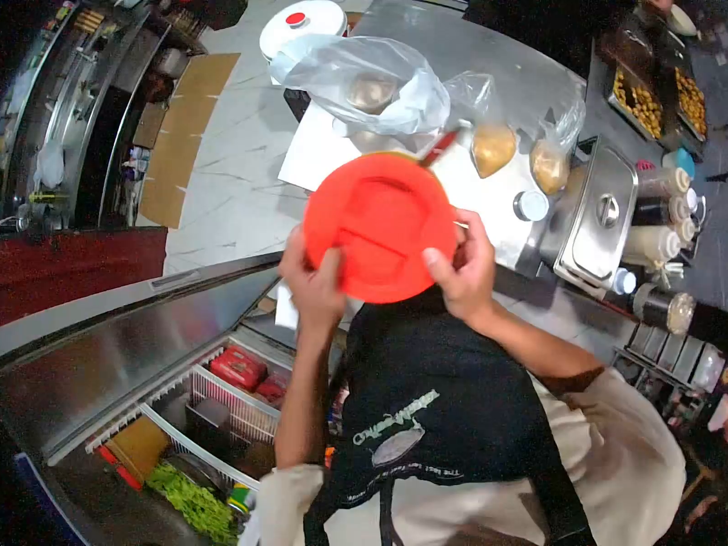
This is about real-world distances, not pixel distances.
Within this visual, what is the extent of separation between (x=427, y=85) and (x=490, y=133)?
7.04 inches

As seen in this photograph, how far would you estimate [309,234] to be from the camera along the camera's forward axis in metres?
0.301

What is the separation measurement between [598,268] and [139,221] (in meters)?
2.394

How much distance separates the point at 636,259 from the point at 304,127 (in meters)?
0.936

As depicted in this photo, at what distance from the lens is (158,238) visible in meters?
1.549

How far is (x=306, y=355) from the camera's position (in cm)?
33.1

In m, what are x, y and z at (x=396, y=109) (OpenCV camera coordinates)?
(0.050, -0.295, 0.442)

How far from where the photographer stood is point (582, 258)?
43.9 centimetres

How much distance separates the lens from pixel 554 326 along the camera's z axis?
4.755 feet

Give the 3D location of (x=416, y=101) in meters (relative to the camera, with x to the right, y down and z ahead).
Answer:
(0.086, -0.313, 0.435)

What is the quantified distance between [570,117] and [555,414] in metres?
0.610

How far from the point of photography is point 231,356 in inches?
45.62

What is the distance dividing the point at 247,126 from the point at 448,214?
62.78 inches

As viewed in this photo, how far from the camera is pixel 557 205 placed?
53.9cm

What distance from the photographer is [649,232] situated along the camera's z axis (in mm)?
368

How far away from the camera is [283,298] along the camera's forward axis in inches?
15.67

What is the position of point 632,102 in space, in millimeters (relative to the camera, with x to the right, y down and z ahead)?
(823, -548, 439)
